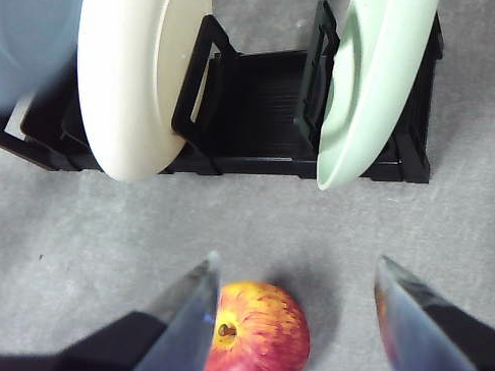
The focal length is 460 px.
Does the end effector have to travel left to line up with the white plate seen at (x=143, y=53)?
yes

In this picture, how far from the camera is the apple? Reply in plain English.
Depth: 26.6 cm.

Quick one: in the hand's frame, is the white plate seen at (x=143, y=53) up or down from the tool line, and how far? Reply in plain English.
Shift 4.4 cm up.

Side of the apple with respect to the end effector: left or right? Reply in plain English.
Left.

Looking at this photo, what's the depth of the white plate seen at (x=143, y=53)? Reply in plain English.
I'd estimate 27.1 cm.

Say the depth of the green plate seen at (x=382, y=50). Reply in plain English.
It's about 19.6 cm away.

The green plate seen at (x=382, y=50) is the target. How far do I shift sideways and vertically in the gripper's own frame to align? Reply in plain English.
Go 3.6 cm right and 5.3 cm up.

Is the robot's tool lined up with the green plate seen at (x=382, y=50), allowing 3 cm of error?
no

